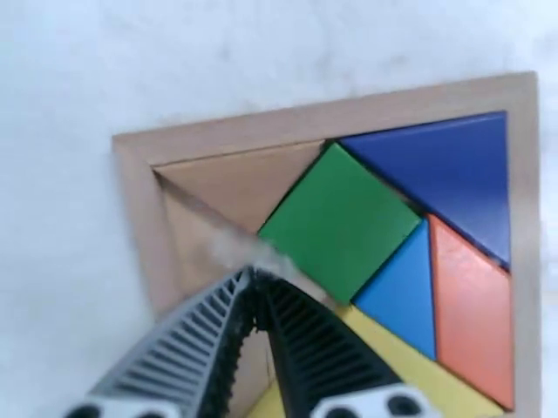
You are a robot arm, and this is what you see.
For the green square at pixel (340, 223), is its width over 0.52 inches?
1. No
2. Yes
2. Yes

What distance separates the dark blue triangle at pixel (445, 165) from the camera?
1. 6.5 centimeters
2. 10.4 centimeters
2. 10.4 centimeters

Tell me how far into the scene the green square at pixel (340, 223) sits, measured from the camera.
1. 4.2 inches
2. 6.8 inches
1. 4.2 inches

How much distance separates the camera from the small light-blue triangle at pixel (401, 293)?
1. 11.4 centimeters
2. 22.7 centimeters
1. 11.4 centimeters

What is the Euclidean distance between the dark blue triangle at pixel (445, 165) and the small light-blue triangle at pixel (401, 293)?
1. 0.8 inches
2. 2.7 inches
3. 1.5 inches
3. 1.5 inches

